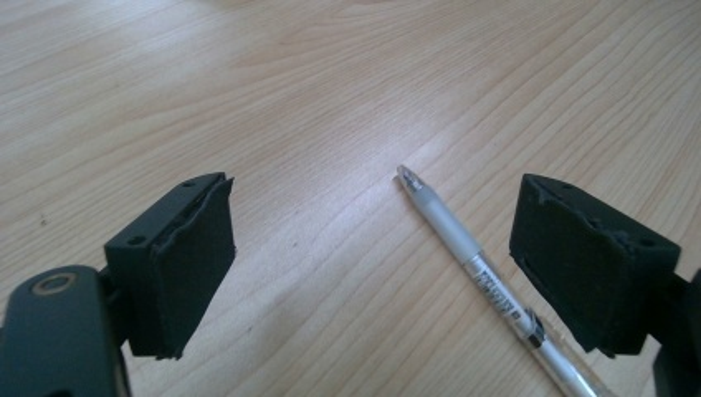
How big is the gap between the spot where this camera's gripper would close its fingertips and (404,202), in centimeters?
6.7

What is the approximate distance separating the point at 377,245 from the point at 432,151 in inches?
2.41

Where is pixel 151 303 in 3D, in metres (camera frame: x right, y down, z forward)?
(-0.039, 0.020, 0.070)

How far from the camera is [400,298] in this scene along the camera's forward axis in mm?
157

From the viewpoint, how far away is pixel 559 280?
8.4 cm

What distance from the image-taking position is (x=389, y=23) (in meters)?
0.229

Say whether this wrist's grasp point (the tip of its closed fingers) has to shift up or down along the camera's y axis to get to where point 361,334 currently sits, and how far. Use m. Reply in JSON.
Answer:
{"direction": "down", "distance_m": 0.055}

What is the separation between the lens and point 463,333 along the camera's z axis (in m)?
0.153

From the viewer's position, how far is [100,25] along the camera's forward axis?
0.208 m

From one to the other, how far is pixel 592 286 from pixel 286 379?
0.370 feet

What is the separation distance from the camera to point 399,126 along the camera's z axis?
195 mm

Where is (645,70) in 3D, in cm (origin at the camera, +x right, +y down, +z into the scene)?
(19.3, -8.4, 23.3)

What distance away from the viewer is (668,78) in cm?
23.1

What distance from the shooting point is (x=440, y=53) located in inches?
8.73

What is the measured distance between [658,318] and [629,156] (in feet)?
0.568

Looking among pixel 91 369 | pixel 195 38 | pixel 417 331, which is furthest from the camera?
pixel 195 38

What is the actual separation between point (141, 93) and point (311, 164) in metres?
0.101

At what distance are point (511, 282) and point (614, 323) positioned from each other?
0.097 meters

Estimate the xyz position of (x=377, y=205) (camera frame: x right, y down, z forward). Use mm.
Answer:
(13, 3, 174)

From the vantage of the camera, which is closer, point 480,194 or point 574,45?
point 480,194

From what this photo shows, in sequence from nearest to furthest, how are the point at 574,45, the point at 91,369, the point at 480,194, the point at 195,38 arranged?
the point at 91,369 → the point at 480,194 → the point at 195,38 → the point at 574,45

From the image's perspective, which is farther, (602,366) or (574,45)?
(574,45)

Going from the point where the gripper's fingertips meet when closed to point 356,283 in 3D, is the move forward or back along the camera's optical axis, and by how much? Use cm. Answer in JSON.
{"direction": "forward", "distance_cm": 4.6}

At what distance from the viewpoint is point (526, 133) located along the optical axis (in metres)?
0.201

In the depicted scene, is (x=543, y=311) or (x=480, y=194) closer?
(x=543, y=311)

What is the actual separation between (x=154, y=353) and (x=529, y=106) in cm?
21.7

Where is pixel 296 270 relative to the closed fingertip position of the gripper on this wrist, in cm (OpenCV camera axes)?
(-3.4, 3.0, 4.7)
